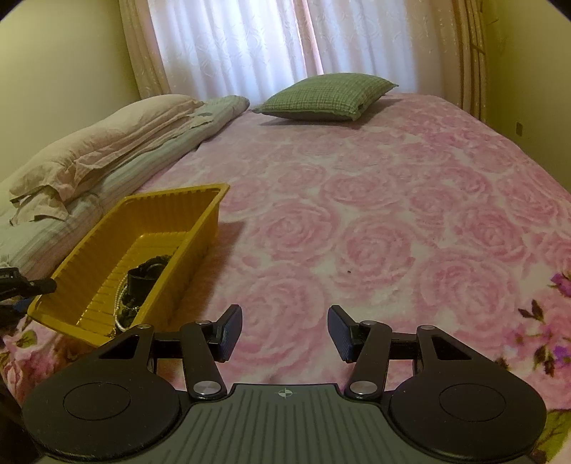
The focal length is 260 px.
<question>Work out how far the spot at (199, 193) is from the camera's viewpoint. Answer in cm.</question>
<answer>around 37.0 centimetres</answer>
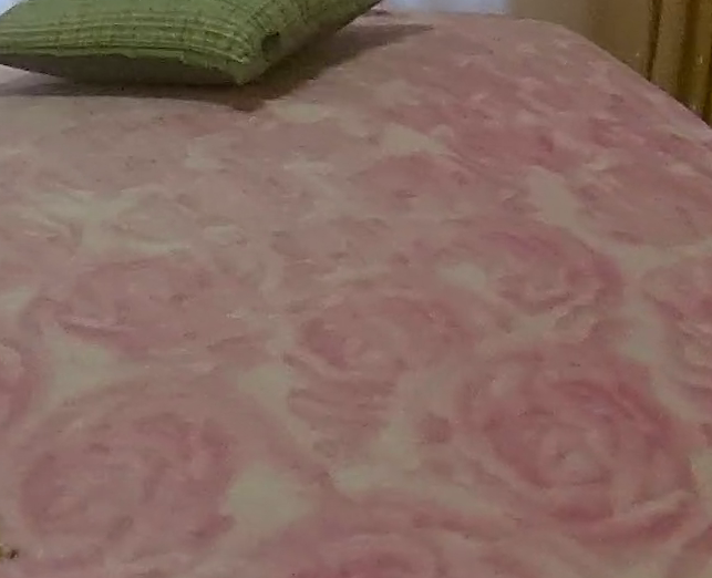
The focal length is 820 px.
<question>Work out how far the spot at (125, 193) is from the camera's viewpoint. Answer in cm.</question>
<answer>around 56.1 centimetres</answer>
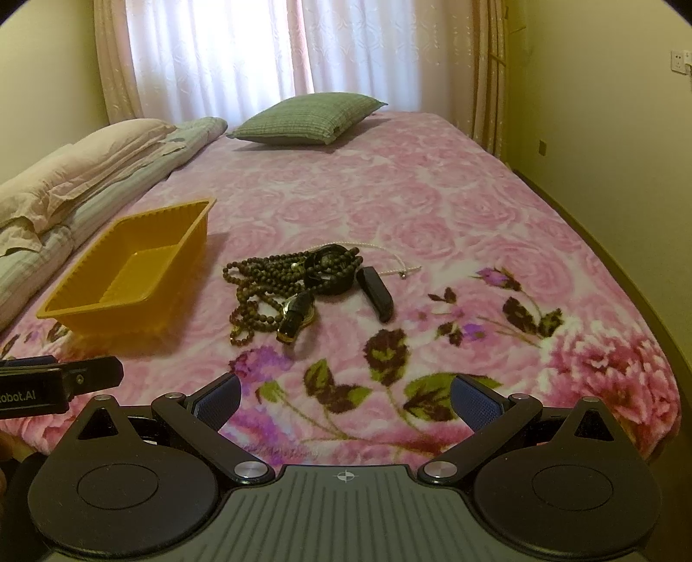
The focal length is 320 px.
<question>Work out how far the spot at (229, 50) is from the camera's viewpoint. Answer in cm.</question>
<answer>around 147.7 centimetres</answer>
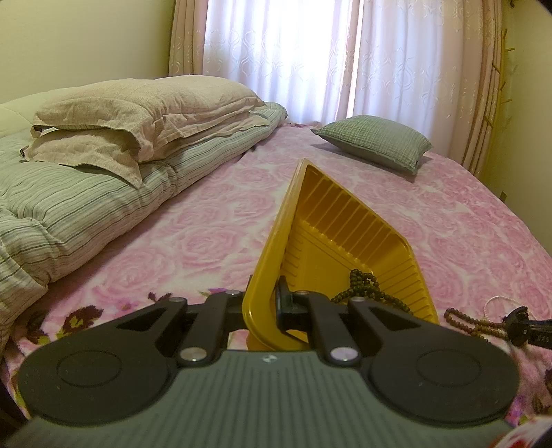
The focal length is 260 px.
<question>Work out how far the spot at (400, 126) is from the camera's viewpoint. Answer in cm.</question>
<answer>around 91.2 centimetres</answer>
